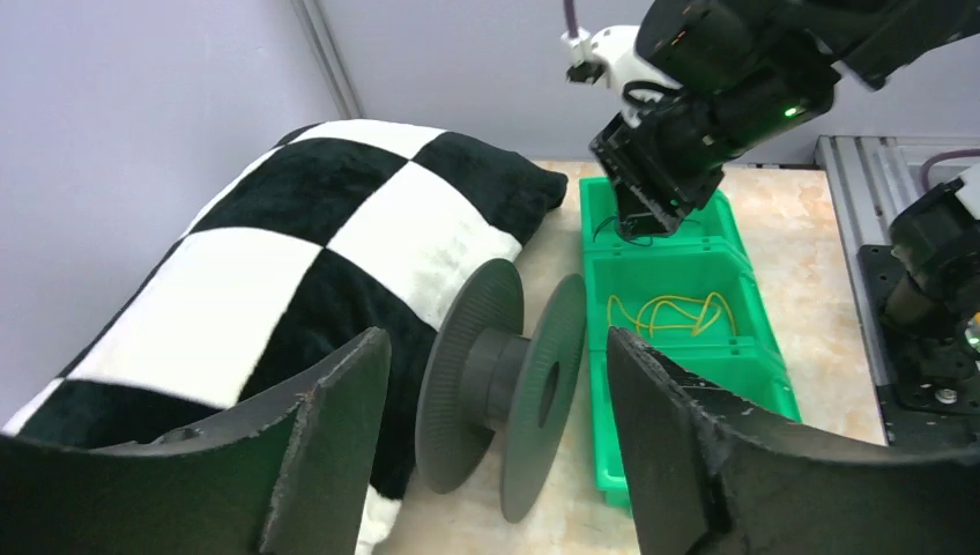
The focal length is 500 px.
tool tip to the black-and-white checkered pillow near (335, 248) along axis: 21.0 centimeters.
remaining stroke from the gripper tips to the spool near (502, 376): 10.8 centimeters.
the black-and-white checkered pillow near (335, 248) side-to-side offset from the fingertips: Left by 13.8 centimeters.
the green tray near (692, 263) lateral side relative to the gripper: Right.
sideways move to the spool near (502, 376): Right by 0.3 centimeters.
gripper approach distance the green tray near (692, 263): 26.2 centimeters.
